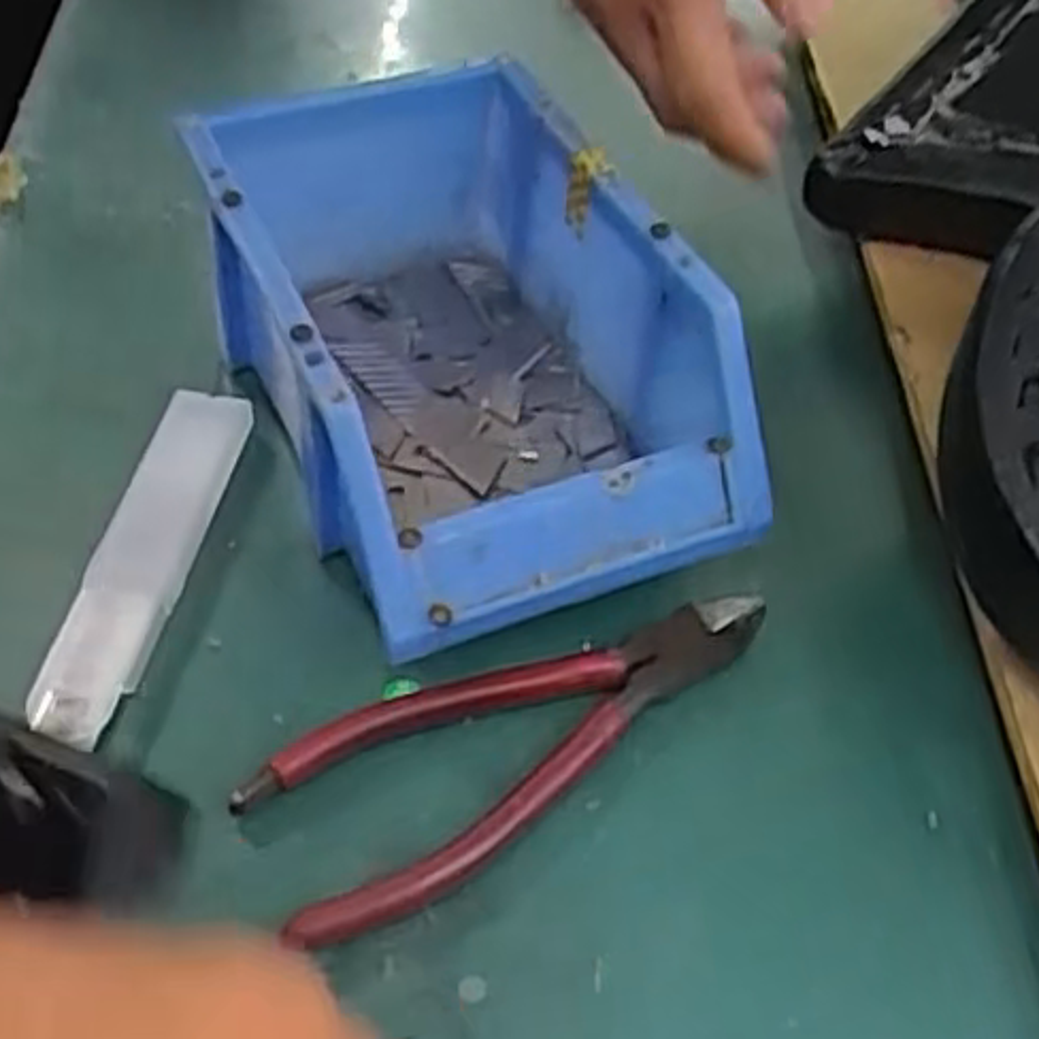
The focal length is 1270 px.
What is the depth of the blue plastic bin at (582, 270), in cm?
38.6
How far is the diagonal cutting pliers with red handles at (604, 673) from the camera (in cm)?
33.9
